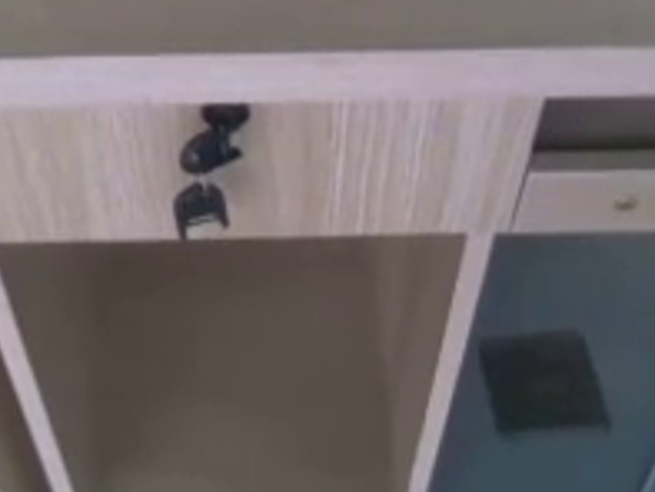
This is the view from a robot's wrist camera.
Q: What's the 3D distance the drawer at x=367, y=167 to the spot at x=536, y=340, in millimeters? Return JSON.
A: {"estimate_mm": 694}
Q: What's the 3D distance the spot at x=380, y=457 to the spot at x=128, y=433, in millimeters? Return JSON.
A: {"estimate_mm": 219}
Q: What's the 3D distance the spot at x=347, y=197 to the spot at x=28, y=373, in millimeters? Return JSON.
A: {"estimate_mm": 269}
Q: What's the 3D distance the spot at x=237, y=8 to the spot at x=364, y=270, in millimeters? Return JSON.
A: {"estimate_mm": 619}
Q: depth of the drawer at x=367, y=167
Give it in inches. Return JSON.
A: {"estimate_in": 20.6}
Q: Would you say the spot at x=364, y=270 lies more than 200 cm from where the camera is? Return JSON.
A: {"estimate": false}
